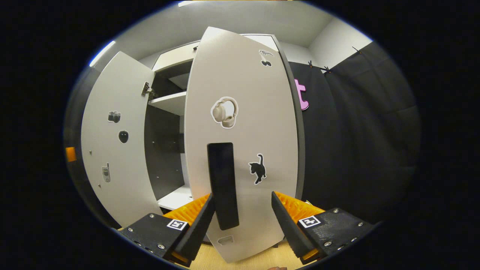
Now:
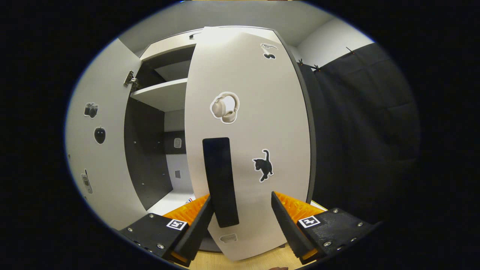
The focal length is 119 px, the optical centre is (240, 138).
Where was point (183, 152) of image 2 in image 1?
hidden
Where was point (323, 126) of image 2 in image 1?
[333, 130]
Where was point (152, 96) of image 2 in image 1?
[168, 104]
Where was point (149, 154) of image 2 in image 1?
[165, 152]
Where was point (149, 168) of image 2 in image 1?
[164, 164]
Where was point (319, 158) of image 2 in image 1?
[327, 163]
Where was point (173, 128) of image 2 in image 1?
hidden
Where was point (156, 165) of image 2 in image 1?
[171, 162]
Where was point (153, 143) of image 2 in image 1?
[170, 143]
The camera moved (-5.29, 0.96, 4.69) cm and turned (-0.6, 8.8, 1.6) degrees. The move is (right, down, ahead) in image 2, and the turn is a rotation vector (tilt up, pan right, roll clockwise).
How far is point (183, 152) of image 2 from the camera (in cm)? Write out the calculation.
Match in image 1: hidden, so can't triangulate
Depth by eye ≈ 49.5 cm
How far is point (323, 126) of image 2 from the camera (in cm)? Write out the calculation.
Match in image 1: (333, 130)
Lens distortion: too large to triangulate
Depth by eye ≈ 74.6 cm
